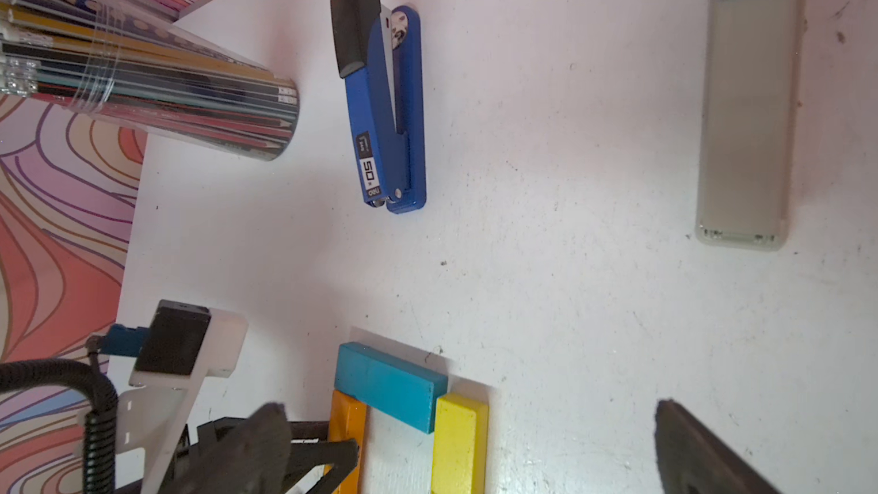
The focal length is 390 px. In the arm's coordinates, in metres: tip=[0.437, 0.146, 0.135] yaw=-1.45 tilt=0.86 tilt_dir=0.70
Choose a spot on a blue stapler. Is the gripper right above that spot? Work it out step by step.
Blue stapler: at (385, 111)
Spot straight below the gripper: (613, 360)
Error right in the image ≈ -0.134 m
Error up in the image ≈ 0.145 m
Image right, in the arm's axes = (cos(yaw), sin(yaw)) = (cos(-1.45), sin(-1.45)) = (0.121, -0.993)
Image up, in the arm's axes = (-sin(yaw), cos(yaw)) = (0.993, 0.121)
Move = error right * image right + error up * image up = -0.134 * (0.121, -0.993) + 0.145 * (0.993, 0.121) = (0.128, 0.151) m
New position = tip + move = (0.437, 0.146) + (0.128, 0.151) = (0.565, 0.297) m
Length of the move = sqrt(0.128^2 + 0.151^2) = 0.198 m
Lined up (within 0.02 m)? 0.198 >= 0.02, so no
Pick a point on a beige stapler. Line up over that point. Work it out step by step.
Beige stapler: at (748, 111)
Spot straight below the gripper: (613, 360)
Error right in the image ≈ 0.069 m
Error up in the image ≈ 0.093 m
Image right, in the arm's axes = (cos(yaw), sin(yaw)) = (cos(-1.45), sin(-1.45)) = (0.121, -0.993)
Image up, in the arm's axes = (-sin(yaw), cos(yaw)) = (0.993, 0.121)
Move = error right * image right + error up * image up = 0.069 * (0.121, -0.993) + 0.093 * (0.993, 0.121) = (0.101, -0.057) m
New position = tip + move = (0.437, 0.146) + (0.101, -0.057) = (0.538, 0.089) m
Length of the move = sqrt(0.101^2 + (-0.057)^2) = 0.116 m
Lined up already (within 0.02 m)? 0.116 >= 0.02, so no
